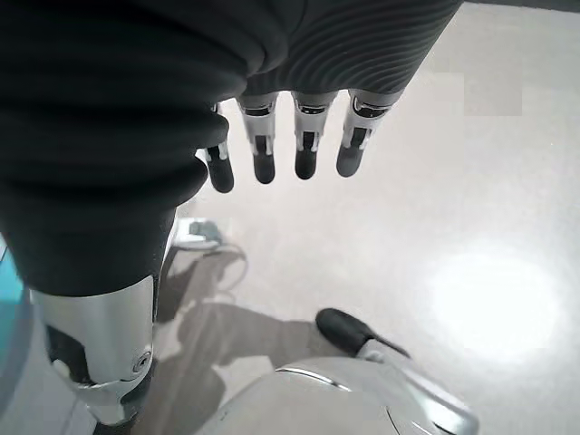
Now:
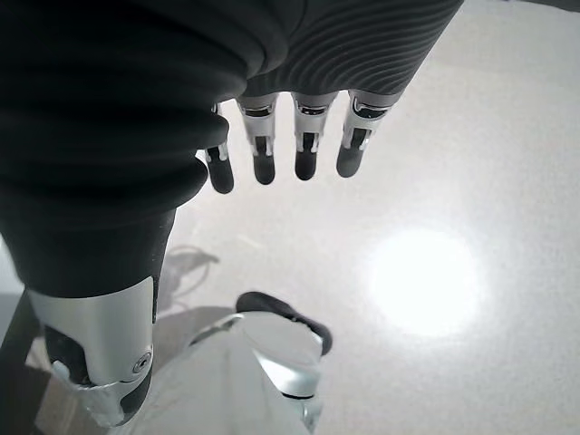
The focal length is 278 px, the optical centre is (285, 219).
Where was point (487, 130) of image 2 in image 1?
out of view
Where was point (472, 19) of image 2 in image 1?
out of view
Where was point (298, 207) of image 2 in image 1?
[386, 238]
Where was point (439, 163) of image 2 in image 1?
[554, 255]
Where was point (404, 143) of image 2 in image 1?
[524, 221]
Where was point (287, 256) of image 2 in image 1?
[358, 278]
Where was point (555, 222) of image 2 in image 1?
out of view
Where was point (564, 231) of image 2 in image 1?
out of view
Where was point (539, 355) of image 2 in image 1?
out of view
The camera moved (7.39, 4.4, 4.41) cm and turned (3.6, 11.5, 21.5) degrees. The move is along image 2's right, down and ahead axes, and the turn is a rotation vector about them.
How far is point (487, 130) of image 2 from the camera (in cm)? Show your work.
In image 1: out of view, so can't triangulate
Depth: about 52.1 cm
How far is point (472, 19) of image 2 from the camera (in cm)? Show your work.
In image 1: out of view, so can't triangulate
Depth: about 54.9 cm
